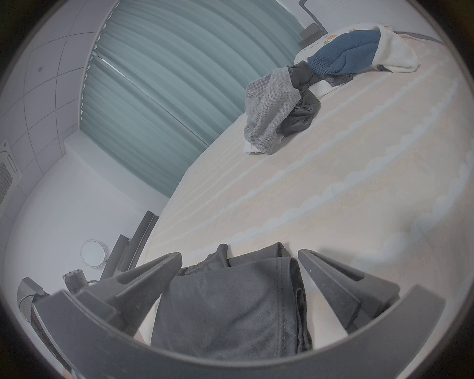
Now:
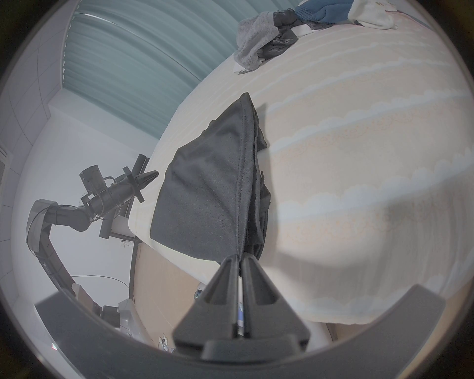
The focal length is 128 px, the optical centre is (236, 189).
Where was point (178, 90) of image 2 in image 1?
[187, 153]
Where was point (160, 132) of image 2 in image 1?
[169, 192]
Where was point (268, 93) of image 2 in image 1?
[316, 227]
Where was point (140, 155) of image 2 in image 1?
[147, 212]
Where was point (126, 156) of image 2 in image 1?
[134, 211]
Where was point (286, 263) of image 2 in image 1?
out of view
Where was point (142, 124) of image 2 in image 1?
[152, 182]
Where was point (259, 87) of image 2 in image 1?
[293, 200]
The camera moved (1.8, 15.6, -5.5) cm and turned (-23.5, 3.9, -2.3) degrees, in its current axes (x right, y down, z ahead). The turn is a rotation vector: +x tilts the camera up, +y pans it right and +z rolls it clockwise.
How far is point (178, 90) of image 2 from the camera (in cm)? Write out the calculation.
In image 1: (187, 153)
Lens distortion: too large to triangulate
Depth by eye ≈ 136.7 cm
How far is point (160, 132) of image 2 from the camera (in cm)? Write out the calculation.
In image 1: (169, 192)
Lens distortion: too large to triangulate
Depth by eye ≈ 213.9 cm
